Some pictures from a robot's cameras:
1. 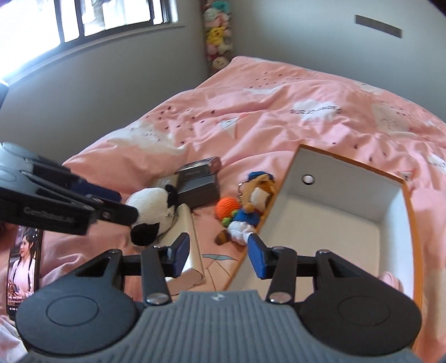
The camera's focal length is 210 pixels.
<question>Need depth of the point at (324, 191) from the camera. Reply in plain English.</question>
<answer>The photo places the point at (324, 191) at a depth of 36.8 centimeters.</answer>
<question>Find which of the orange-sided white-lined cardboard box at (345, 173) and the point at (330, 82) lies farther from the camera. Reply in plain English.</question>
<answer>In this photo, of the orange-sided white-lined cardboard box at (345, 173) and the point at (330, 82), the more distant one is the point at (330, 82).</answer>
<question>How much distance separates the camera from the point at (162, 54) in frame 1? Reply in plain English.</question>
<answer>From the lens, the point at (162, 54) in frame 1 is about 146.6 centimeters away.</answer>
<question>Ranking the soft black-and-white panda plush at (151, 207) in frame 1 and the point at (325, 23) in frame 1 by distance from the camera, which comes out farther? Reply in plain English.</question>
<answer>Comparing the point at (325, 23) in frame 1 and the soft black-and-white panda plush at (151, 207) in frame 1, the more distant object is the point at (325, 23) in frame 1.</answer>
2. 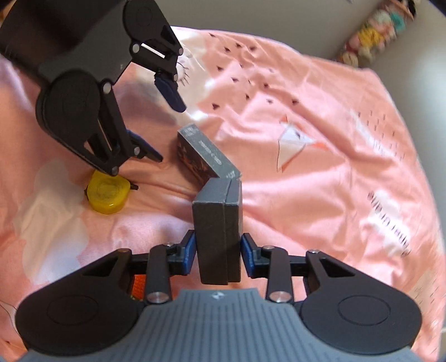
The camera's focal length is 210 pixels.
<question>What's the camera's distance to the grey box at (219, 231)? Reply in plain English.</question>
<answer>The photo places the grey box at (219, 231) at a depth of 13.5 centimeters.</answer>
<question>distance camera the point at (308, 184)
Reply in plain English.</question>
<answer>The depth of the point at (308, 184) is 30.2 centimeters.</answer>
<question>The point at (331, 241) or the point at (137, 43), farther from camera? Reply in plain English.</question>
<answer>From the camera's viewpoint, the farther of the point at (331, 241) and the point at (137, 43) is the point at (331, 241).</answer>
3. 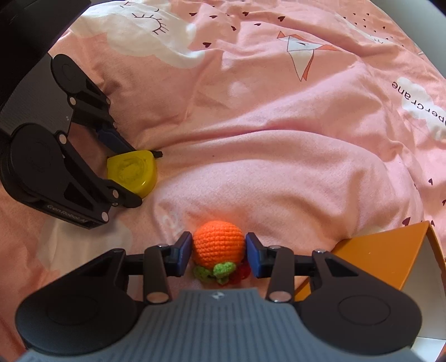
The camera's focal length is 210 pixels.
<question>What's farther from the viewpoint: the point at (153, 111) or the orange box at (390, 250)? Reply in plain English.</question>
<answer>Between the point at (153, 111) and the orange box at (390, 250), the more distant from the lens is the point at (153, 111).</answer>
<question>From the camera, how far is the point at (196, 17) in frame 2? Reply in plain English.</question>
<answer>From where the picture was taken, the point at (196, 17) in frame 2 is about 93.7 centimeters away.</answer>
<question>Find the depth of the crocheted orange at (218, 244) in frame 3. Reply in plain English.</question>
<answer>The crocheted orange at (218, 244) in frame 3 appears at a camera distance of 13.0 centimeters.</answer>
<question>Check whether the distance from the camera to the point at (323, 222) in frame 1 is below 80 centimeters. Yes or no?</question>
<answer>yes</answer>
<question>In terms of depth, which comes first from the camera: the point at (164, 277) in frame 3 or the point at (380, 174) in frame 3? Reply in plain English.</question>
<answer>Weighing the point at (164, 277) in frame 3 against the point at (380, 174) in frame 3 for camera distance, the nearer is the point at (164, 277) in frame 3.</answer>
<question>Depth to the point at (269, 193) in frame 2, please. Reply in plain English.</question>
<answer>Along the camera's viewing axis, the point at (269, 193) in frame 2 is 27.4 centimeters out.</answer>
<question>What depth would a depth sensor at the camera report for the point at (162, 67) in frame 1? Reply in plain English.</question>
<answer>The point at (162, 67) in frame 1 has a depth from the camera of 151.6 centimeters.</answer>
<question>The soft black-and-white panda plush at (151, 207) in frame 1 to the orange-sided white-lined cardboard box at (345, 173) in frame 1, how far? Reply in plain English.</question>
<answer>Measured in 3D, the distance from the soft black-and-white panda plush at (151, 207) in frame 1 to the orange-sided white-lined cardboard box at (345, 173) in frame 1 is 32.9 centimeters.</answer>
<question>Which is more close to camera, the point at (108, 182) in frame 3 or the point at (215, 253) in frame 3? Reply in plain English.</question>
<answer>Of the two, the point at (108, 182) in frame 3 and the point at (215, 253) in frame 3, the one nearest the camera is the point at (215, 253) in frame 3.</answer>
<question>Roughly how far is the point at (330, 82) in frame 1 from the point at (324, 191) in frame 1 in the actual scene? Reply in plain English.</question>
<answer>The segment joining the point at (330, 82) in frame 1 and the point at (324, 191) in frame 1 has a length of 53.6 centimeters.</answer>
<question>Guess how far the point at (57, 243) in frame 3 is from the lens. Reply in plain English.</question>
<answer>Measured from the camera, the point at (57, 243) in frame 3 is 14.8 centimeters away.</answer>
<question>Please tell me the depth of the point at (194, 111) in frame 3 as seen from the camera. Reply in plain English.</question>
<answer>The distance between the camera and the point at (194, 111) in frame 3 comes out to 22.1 centimeters.</answer>
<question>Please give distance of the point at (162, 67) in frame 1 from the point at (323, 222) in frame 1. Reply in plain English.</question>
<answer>Measured in 3D, the distance from the point at (162, 67) in frame 1 to the point at (323, 222) in frame 1 is 173.1 centimeters.</answer>
